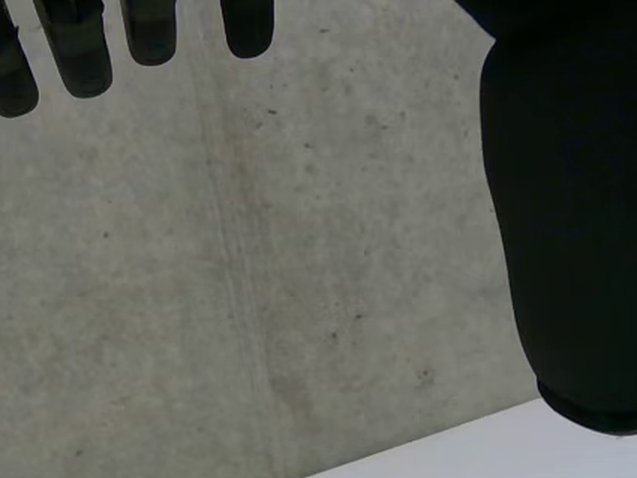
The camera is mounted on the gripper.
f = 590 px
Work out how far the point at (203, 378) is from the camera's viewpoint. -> Approximately 63.3 centimeters
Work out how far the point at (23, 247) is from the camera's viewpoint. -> Approximately 57.1 centimeters
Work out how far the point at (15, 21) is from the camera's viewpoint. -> Approximately 58.7 centimeters
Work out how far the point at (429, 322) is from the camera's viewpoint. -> Approximately 75.4 centimeters
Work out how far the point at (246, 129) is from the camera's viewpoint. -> Approximately 67.6 centimeters
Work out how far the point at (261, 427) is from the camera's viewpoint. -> Approximately 65.5 centimeters
